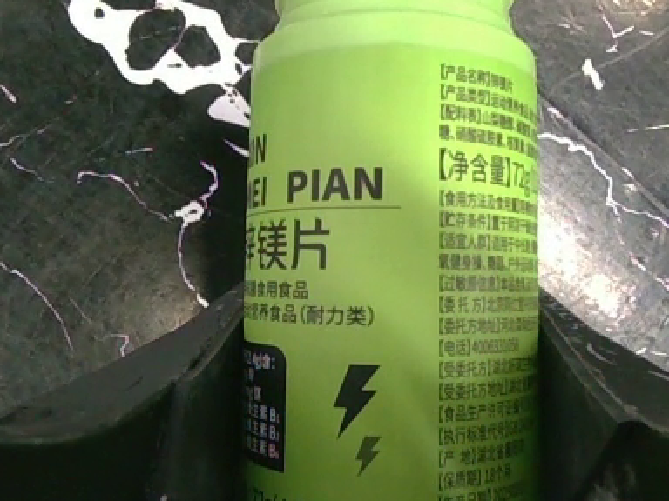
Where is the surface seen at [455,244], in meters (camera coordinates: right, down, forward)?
(0.017, -0.001, 0.094)

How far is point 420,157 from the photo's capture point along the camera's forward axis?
93 mm

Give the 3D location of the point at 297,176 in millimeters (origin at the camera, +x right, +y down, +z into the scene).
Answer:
(-5, -11, 98)

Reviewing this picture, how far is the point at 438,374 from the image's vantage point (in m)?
0.093

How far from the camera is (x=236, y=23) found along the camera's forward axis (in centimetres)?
16.5

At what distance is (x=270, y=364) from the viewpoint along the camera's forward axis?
10.1cm

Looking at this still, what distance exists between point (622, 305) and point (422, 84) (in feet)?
0.373

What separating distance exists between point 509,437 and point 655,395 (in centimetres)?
2.4

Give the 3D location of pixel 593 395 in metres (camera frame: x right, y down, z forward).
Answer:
(0.033, 0.018, 0.084)

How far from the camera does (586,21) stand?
0.168 metres

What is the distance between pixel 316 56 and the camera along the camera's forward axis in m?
0.097

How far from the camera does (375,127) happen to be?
0.308 feet

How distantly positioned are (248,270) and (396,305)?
28mm

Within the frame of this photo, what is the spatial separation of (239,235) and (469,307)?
0.291 ft

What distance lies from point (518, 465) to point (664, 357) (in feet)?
0.339

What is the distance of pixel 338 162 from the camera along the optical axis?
95 mm

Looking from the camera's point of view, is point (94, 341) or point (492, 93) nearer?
point (492, 93)

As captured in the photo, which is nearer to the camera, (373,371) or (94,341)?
(373,371)

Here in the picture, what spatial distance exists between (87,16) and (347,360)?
0.116 meters

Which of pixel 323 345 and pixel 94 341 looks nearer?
pixel 323 345

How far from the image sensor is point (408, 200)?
0.306 ft
